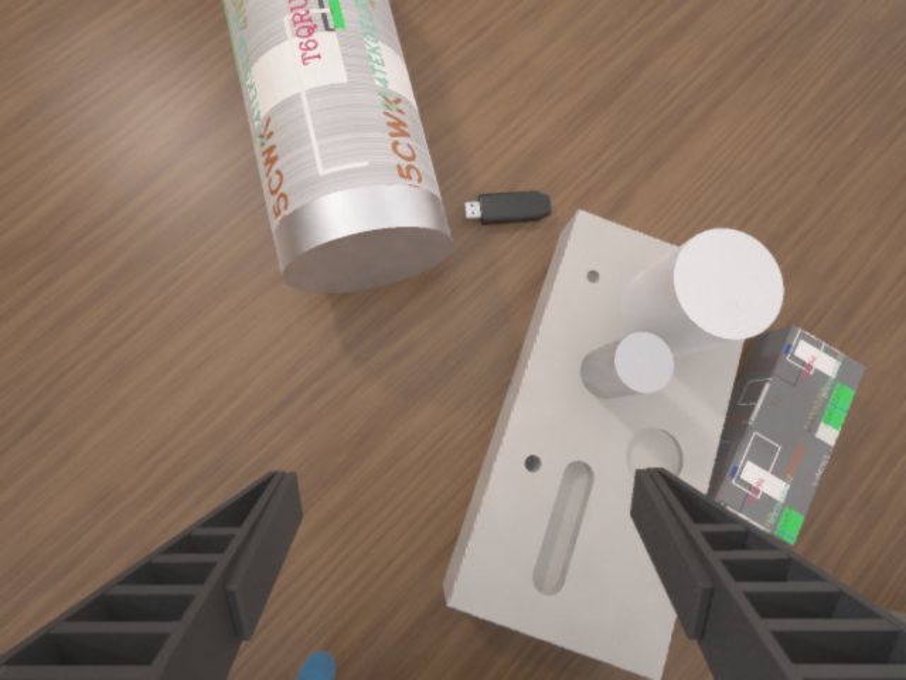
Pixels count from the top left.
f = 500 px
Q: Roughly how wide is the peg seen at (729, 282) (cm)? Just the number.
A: 3.8
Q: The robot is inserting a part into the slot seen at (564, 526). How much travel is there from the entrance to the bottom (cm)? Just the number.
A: 0.6
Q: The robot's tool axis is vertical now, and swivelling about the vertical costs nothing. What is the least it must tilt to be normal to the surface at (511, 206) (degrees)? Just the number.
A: 0
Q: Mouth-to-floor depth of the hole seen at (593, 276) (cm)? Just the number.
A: 0.4
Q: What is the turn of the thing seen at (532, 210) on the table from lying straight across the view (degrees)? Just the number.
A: 6
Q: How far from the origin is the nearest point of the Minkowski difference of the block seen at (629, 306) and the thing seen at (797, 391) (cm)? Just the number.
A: 0.6
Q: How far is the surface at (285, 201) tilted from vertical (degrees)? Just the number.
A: 45
